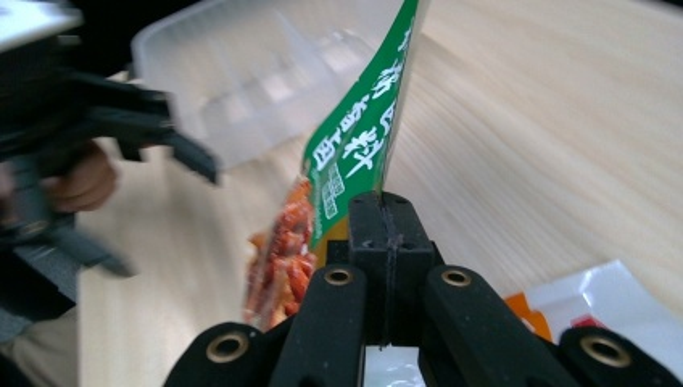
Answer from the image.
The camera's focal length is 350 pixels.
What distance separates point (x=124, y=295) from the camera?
around 28.0 centimeters

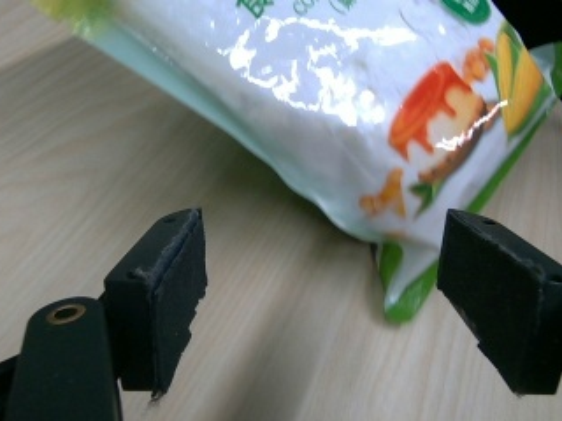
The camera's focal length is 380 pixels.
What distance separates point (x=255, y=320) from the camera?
around 14.7 centimeters

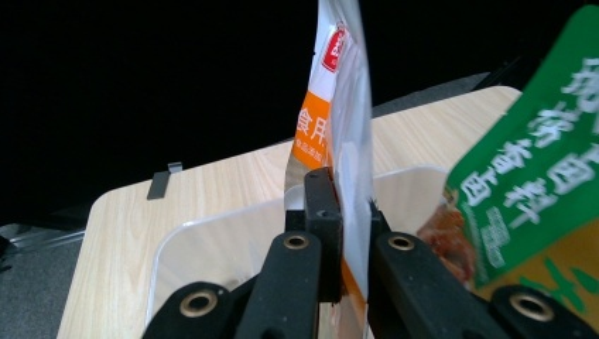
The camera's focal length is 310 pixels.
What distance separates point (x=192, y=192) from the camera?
around 38.3 centimeters

